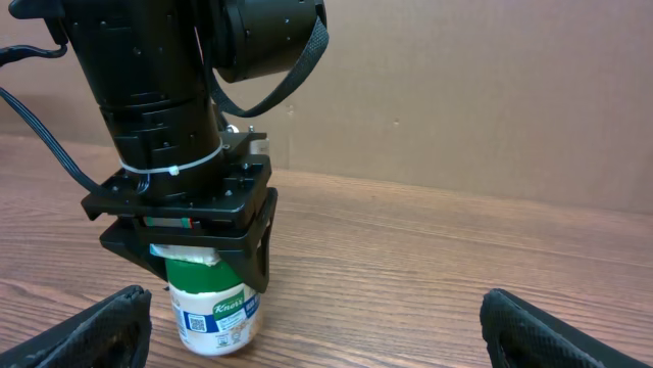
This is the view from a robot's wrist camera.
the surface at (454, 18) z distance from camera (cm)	50.7
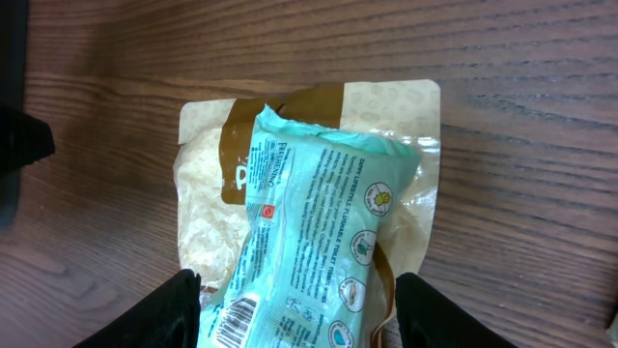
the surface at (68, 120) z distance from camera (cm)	25.9
